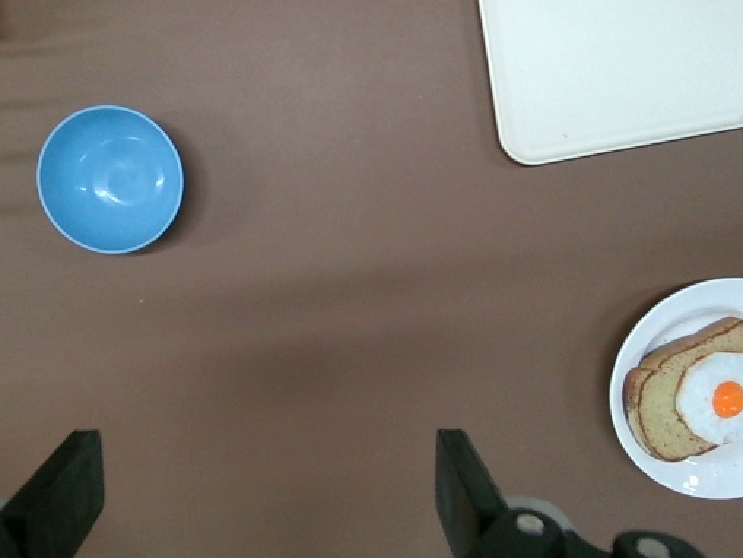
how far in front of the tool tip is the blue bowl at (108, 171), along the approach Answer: Approx. 395 millimetres
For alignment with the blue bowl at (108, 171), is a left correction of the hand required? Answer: Yes
